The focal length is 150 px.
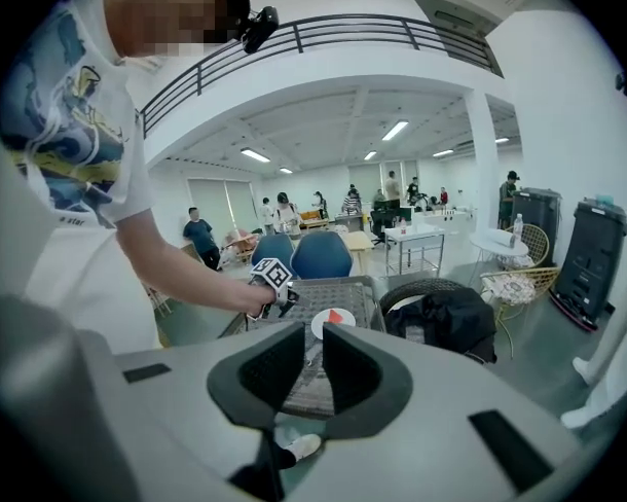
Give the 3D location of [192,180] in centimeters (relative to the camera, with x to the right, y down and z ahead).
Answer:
(-277.8, -159.3, 286.4)

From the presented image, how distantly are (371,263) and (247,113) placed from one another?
3.207 m

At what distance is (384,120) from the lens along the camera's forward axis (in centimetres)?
231.9

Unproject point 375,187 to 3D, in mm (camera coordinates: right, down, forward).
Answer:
(2246, -2289, 5138)

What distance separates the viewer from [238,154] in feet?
10.558

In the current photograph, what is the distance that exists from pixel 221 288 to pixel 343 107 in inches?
114.27

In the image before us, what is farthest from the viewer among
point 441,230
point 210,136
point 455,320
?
point 210,136

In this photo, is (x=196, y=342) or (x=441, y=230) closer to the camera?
(x=196, y=342)

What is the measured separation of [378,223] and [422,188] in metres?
3.558

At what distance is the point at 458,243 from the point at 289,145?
14.689ft

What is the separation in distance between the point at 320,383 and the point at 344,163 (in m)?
5.798

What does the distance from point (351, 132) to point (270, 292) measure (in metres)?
3.664

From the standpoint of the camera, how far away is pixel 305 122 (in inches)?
91.12

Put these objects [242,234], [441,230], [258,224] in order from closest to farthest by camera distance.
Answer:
[441,230] < [242,234] < [258,224]

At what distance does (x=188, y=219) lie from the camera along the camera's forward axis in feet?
8.952

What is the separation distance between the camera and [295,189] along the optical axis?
5.389 m

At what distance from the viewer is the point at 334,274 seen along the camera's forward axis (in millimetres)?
1003

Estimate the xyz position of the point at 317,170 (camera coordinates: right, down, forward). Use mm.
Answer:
(117, -2833, 5069)

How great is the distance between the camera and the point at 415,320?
0.545 m

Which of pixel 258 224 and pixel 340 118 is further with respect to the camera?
pixel 258 224

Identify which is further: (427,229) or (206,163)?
(206,163)

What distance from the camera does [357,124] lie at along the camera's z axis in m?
2.506

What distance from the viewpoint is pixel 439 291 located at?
0.532m
